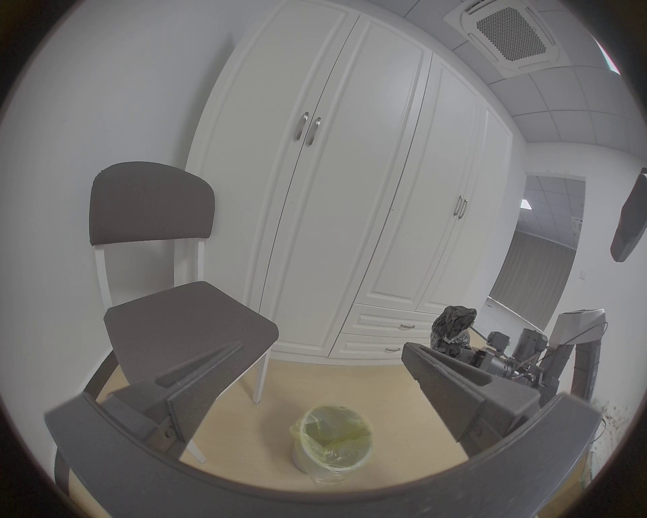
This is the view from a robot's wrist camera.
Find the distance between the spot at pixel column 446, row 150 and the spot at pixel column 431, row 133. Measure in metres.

0.114 m

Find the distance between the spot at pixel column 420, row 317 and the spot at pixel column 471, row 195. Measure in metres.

0.733 m

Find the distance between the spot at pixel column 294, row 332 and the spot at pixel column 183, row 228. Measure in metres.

0.629 m

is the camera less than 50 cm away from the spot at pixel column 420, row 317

no

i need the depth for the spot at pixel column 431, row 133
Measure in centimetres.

58.1 cm

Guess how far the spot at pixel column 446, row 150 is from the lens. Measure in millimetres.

616 mm

